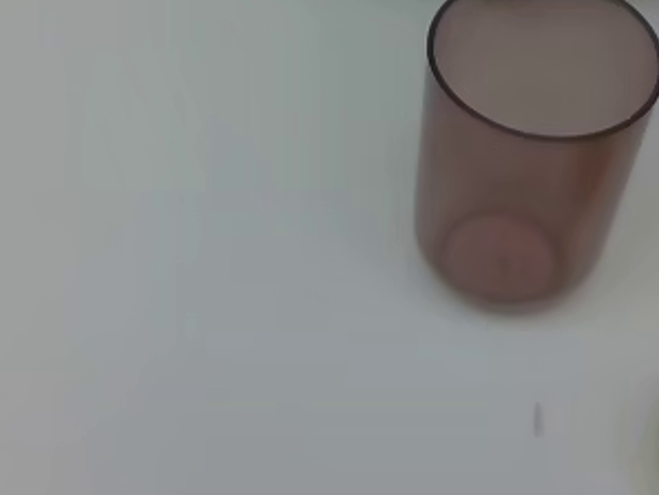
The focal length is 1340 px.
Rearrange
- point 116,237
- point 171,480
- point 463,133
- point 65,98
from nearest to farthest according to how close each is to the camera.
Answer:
point 463,133, point 171,480, point 116,237, point 65,98

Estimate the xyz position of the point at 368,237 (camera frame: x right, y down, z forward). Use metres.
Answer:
(0.014, -0.004, 0.478)

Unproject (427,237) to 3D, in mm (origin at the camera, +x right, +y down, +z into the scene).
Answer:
(33, -3, 450)

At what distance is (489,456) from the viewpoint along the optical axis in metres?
0.429

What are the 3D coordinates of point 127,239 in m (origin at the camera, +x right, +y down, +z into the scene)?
(-0.071, -0.003, 0.474)

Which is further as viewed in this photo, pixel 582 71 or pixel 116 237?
pixel 116 237

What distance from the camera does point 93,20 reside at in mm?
537

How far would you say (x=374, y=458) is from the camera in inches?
16.82

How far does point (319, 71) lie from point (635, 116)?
0.174 metres

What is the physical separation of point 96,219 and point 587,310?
17.5 centimetres

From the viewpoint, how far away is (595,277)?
0.471 meters

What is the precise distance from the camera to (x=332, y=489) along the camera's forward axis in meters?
0.420

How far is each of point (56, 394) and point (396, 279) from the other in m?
0.120

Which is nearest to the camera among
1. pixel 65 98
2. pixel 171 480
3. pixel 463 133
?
pixel 463 133

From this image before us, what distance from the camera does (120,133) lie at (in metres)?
0.502

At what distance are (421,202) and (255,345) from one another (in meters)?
0.073

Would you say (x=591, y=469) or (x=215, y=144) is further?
(x=215, y=144)

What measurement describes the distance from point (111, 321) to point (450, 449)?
0.120 meters

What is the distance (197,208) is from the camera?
0.483m

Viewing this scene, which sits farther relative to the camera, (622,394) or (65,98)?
(65,98)

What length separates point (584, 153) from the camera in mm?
383

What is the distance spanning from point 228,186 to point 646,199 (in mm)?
153

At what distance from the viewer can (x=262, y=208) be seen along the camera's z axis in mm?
484
